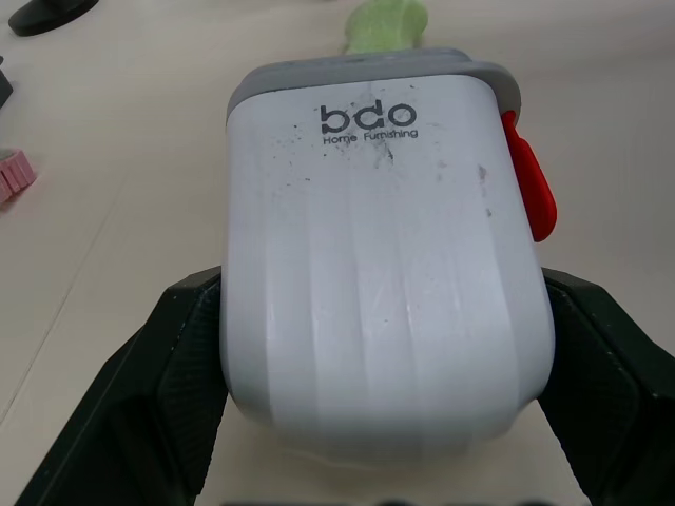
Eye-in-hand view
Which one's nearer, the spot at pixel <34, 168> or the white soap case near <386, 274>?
The white soap case near <386, 274>

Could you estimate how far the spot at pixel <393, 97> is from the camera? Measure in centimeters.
About 8.7 centimeters

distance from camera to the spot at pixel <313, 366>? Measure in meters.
About 0.067 meters

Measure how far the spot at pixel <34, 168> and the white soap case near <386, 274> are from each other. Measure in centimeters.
About 28.2 centimeters

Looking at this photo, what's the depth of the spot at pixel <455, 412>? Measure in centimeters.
About 6.5 centimeters

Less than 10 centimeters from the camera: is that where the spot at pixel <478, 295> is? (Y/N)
Y

